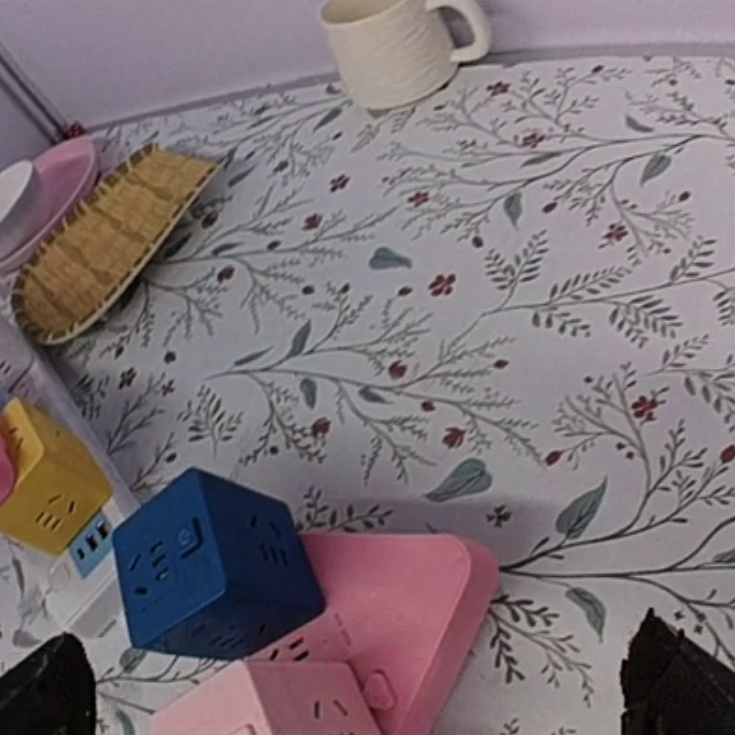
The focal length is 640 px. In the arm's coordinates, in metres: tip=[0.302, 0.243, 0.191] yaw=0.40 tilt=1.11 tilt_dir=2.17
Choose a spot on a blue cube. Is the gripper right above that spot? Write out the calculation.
Blue cube: pixel (218, 578)
Spot straight below the gripper: (527, 713)
Gap right in the image: about -0.089 m
Gap up in the image: about 0.049 m
Image right, in the arm's axes = (cos(yaw), sin(yaw)) = (cos(0.40), sin(0.40)) = (0.921, 0.389)
Image up, in the arm's axes = (-sin(yaw), cos(yaw)) = (-0.389, 0.921)
Move = gap right * image right + gap up * image up = -0.089 * (0.921, 0.389) + 0.049 * (-0.389, 0.921) = (-0.101, 0.011) m
New position = tip + move = (0.302, 0.243) + (-0.101, 0.011) = (0.201, 0.254) m
Length of the move = sqrt((-0.101)^2 + 0.011^2) = 0.102 m
Lined up (within 0.02 m)? 0.102 >= 0.02, so no
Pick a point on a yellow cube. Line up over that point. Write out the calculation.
Yellow cube: pixel (62, 488)
Spot straight below the gripper: (527, 713)
Gap right in the image: about -0.223 m
Gap up in the image: about 0.118 m
Image right, in the arm's axes = (cos(yaw), sin(yaw)) = (cos(0.40), sin(0.40)) = (0.921, 0.389)
Image up, in the arm's axes = (-sin(yaw), cos(yaw)) = (-0.389, 0.921)
Move = gap right * image right + gap up * image up = -0.223 * (0.921, 0.389) + 0.118 * (-0.389, 0.921) = (-0.251, 0.022) m
New position = tip + move = (0.302, 0.243) + (-0.251, 0.022) = (0.051, 0.265) m
Length of the move = sqrt((-0.251)^2 + 0.022^2) = 0.252 m
Lined up already (within 0.02 m)? 0.252 >= 0.02, so no
